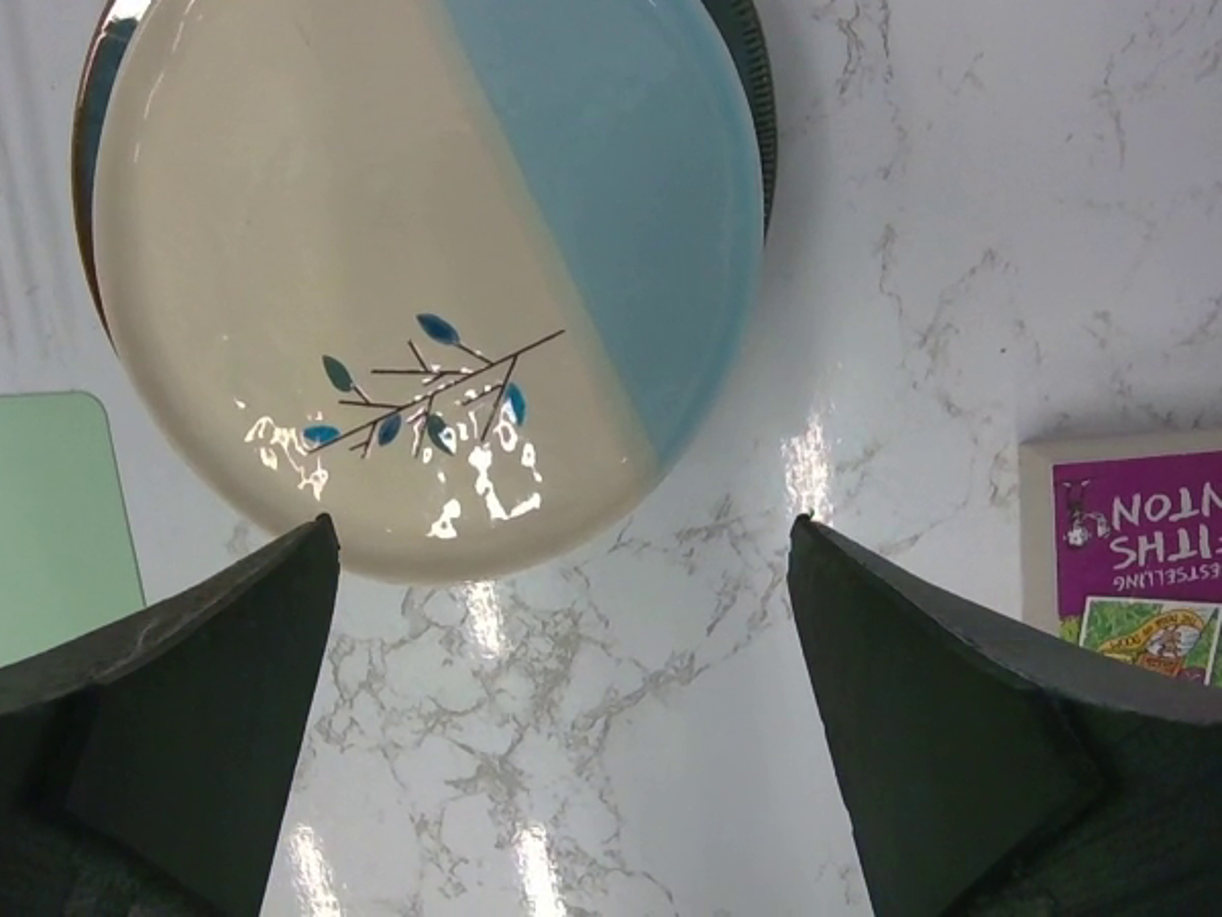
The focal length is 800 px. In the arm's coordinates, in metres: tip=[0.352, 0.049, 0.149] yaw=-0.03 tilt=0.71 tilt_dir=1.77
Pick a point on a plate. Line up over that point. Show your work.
Plate: at (426, 214)
Going straight down, the gripper lands at: (619, 448)
Error right in the image ≈ -0.058 m
Error up in the image ≈ 0.067 m
Image right, in the arm's axes = (cos(yaw), sin(yaw)) = (cos(-0.03), sin(-0.03)) = (1.000, -0.030)
Image up, in the arm's axes = (-sin(yaw), cos(yaw)) = (0.030, 1.000)
Move = error right × image right + error up × image up = -0.058 × (1.000, -0.030) + 0.067 × (0.030, 1.000) = (-0.056, 0.069) m
New position = tip + move = (0.352, 0.049) + (-0.056, 0.069) = (0.296, 0.118) m
Distance to move = √((-0.056)² + 0.069²) = 0.089 m
Lined up already (within 0.02 m)? 0.089 ≥ 0.02, so no
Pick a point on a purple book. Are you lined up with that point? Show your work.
Purple book: at (1125, 514)
Going straight down, the gripper lands at: (619, 448)
Error right in the image ≈ 0.148 m
Error up in the image ≈ -0.021 m
Image right, in the arm's axes = (cos(yaw), sin(yaw)) = (cos(-0.03), sin(-0.03)) = (1.000, -0.030)
Image up, in the arm's axes = (-sin(yaw), cos(yaw)) = (0.030, 1.000)
Move = error right × image right + error up × image up = 0.148 × (1.000, -0.030) + (-0.021) × (0.030, 1.000) = (0.147, -0.025) m
New position = tip + move = (0.352, 0.049) + (0.147, -0.025) = (0.499, 0.024) m
Distance to move = √(0.147² + (-0.025)²) = 0.149 m
Lined up (within 0.02 m)? 0.149 ≥ 0.02, so no
